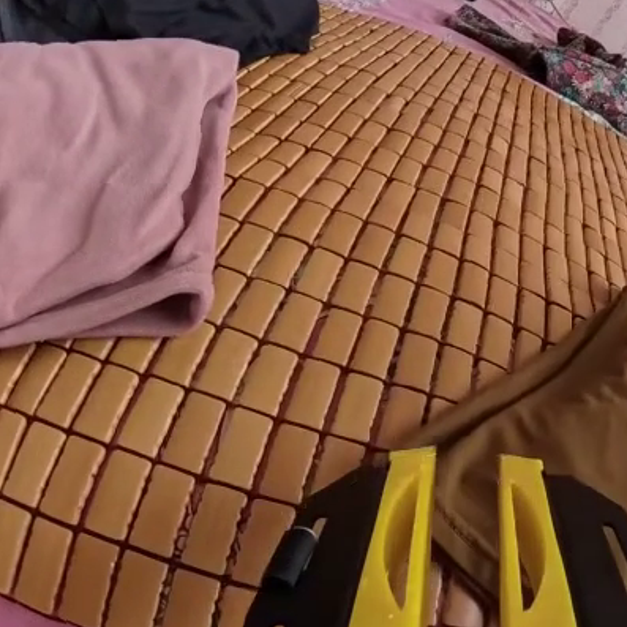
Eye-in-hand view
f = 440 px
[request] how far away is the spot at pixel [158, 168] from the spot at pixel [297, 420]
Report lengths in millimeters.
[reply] About 190 millimeters apart.
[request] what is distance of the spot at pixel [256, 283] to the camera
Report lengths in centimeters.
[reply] Depth: 28.9 centimeters.
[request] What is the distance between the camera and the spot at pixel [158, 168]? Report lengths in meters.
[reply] The depth is 0.296 meters.
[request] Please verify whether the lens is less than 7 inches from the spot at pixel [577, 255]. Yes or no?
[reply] No.
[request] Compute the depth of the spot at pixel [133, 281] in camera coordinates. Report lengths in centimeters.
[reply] Its depth is about 25.5 centimeters.
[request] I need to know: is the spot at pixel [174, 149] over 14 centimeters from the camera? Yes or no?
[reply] Yes.
